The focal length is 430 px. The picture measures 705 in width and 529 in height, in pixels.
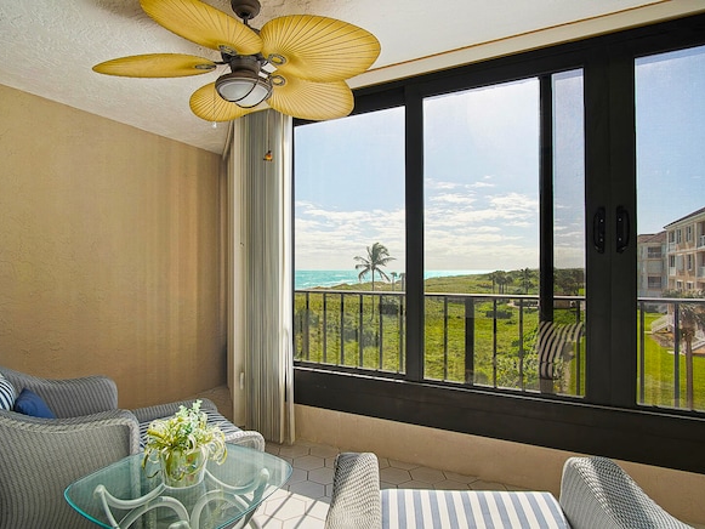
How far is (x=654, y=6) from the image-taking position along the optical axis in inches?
83.7

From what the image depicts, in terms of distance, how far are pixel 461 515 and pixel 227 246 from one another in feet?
11.1

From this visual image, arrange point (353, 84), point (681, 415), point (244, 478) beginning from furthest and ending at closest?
point (353, 84) > point (681, 415) > point (244, 478)

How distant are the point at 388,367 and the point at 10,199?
2.68 metres

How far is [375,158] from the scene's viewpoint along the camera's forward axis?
2.99 meters

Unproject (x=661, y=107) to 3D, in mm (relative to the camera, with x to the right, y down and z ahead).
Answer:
(1566, -796, 2212)

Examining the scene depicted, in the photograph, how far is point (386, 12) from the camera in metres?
2.06

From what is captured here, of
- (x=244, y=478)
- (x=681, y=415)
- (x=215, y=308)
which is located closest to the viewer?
(x=244, y=478)

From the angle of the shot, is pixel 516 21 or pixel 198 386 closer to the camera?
pixel 516 21

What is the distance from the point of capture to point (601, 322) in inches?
90.2

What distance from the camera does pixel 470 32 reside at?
2294mm

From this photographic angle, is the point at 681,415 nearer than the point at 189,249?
Yes

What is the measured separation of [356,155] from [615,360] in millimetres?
2023

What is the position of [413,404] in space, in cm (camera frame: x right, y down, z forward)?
(38, 89, 271)

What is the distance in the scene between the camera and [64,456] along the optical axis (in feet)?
5.15

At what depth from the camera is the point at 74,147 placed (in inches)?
119

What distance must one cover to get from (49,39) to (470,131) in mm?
2344

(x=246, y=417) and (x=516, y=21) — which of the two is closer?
(x=516, y=21)

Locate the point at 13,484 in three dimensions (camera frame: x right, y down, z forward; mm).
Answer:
(-1197, 779, 1480)

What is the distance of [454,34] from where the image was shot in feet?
7.59

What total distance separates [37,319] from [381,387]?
2.34 metres

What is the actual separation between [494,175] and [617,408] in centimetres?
142

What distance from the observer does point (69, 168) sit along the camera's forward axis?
118 inches
